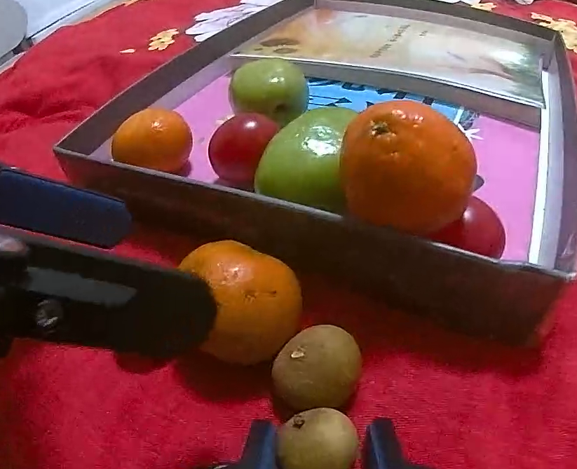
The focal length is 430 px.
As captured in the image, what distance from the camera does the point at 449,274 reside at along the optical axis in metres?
0.12

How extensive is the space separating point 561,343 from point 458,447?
52 millimetres

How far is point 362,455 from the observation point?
10.6cm

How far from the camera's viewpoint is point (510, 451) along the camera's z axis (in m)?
0.10

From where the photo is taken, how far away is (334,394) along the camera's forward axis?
0.11m

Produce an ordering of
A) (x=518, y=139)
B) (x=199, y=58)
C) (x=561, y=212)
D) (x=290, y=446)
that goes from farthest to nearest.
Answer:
(x=199, y=58) → (x=518, y=139) → (x=561, y=212) → (x=290, y=446)

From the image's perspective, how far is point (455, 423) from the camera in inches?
4.24

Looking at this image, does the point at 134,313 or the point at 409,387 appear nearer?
the point at 134,313

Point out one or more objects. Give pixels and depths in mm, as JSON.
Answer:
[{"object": "loose orange", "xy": [253, 300], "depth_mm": 119}, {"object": "small brown fruit", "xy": [317, 448], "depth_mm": 100}]

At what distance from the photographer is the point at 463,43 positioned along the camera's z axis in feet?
0.97

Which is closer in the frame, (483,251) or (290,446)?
(290,446)

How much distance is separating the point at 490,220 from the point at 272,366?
0.09 meters

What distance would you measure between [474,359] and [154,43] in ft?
1.19

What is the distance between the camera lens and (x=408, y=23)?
1.077ft

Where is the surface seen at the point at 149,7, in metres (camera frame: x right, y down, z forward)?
(-0.180, -0.300, 0.480)

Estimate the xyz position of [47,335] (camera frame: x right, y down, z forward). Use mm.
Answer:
(-41, 15, 63)

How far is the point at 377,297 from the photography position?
14.3 cm

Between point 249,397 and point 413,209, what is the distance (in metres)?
0.07
